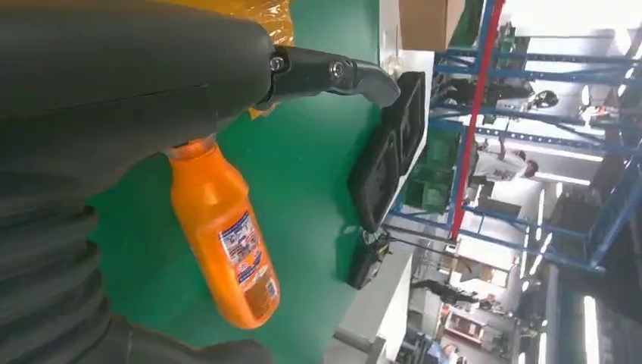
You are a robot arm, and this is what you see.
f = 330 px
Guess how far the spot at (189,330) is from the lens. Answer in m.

0.395

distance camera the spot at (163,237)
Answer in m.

0.332

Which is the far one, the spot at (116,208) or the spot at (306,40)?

spot at (306,40)

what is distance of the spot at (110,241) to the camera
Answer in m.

0.282

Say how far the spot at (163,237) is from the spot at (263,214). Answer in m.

0.172

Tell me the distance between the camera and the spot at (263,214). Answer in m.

0.486

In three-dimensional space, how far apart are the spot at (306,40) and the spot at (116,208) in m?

0.355

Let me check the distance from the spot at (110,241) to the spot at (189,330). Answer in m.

0.173

